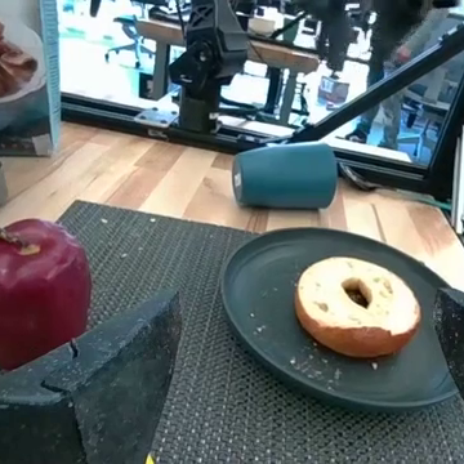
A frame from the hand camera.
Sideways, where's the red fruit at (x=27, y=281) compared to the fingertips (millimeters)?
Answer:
130 to the left
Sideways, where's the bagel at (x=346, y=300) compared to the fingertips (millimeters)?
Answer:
44 to the right
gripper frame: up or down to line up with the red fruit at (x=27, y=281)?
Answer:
down
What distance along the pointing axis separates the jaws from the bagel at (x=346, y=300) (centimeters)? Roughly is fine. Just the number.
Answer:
18
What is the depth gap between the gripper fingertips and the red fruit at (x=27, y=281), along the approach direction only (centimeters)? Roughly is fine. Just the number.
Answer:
9
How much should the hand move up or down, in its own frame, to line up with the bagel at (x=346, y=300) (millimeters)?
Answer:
94 down
